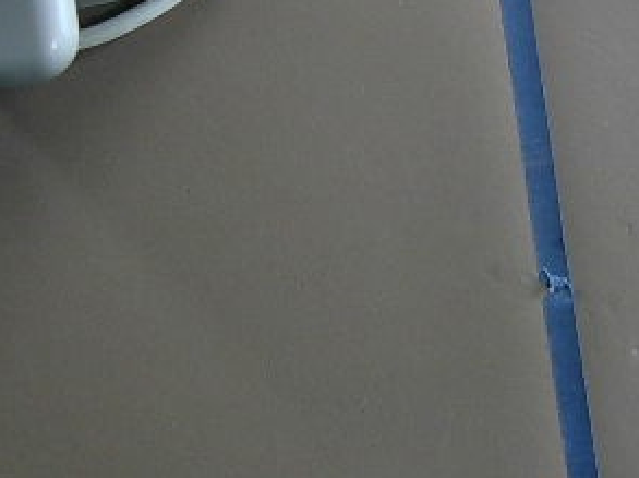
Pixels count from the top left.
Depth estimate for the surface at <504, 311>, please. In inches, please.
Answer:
13.2 inches.
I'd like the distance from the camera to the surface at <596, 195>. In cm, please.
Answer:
32.8 centimetres.
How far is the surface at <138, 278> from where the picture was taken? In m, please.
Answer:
0.349 metres.
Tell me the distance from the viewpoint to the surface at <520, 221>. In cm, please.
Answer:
33.2 centimetres.
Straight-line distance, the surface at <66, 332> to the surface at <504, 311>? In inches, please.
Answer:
5.8 inches.
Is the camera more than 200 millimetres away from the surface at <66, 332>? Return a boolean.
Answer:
True
